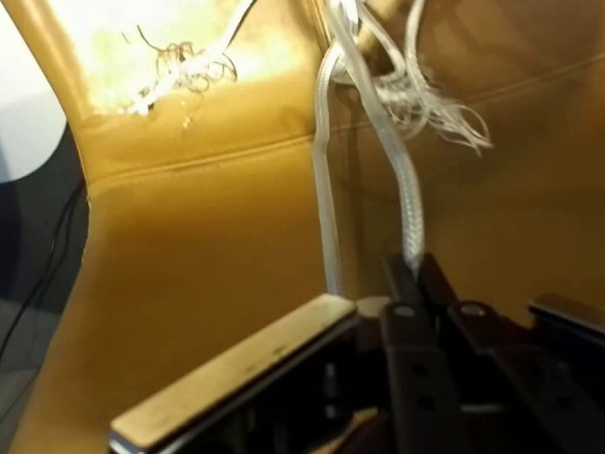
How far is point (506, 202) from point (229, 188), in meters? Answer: About 0.189 meters
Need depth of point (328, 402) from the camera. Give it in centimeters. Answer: About 11.9 centimeters
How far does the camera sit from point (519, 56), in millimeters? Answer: About 336 millimeters
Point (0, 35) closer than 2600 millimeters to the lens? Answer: Yes
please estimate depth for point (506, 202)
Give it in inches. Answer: About 11.2 inches
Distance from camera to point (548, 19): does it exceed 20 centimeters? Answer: Yes
